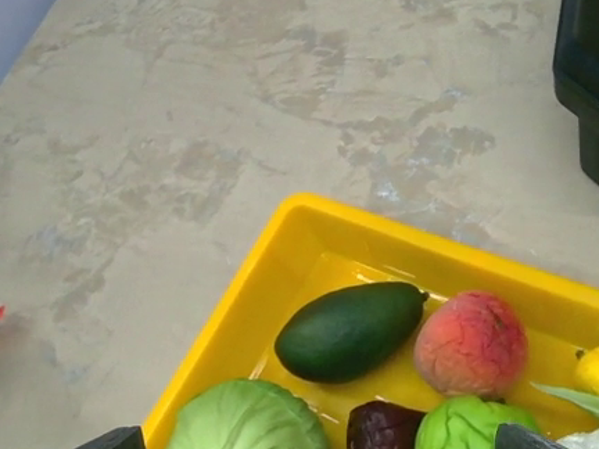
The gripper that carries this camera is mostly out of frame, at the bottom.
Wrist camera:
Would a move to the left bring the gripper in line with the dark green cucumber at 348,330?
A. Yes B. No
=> B.
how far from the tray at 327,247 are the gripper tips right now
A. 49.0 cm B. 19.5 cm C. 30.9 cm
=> C.
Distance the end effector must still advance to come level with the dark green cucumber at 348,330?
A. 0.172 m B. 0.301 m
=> A.
